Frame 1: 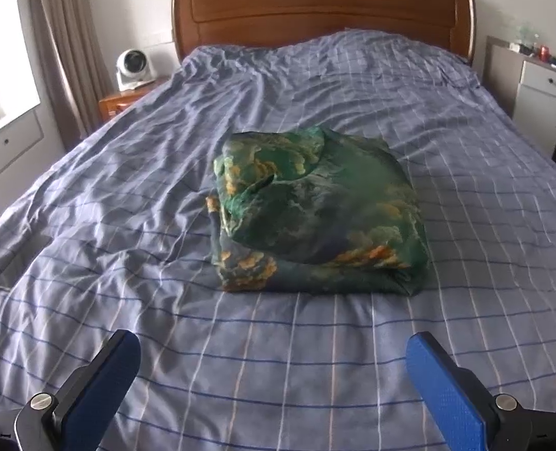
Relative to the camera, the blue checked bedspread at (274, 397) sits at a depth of 0.285 meters.
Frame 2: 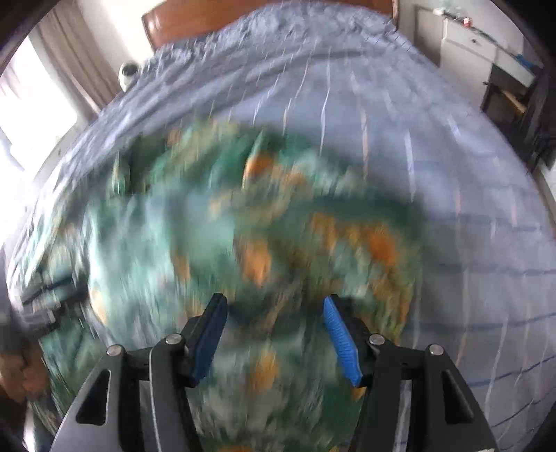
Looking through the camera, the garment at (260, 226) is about 0.146 meters away.
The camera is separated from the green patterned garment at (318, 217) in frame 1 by 0.342 meters.
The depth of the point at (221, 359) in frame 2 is 0.121 meters.
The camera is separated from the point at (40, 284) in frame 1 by 0.437 meters.
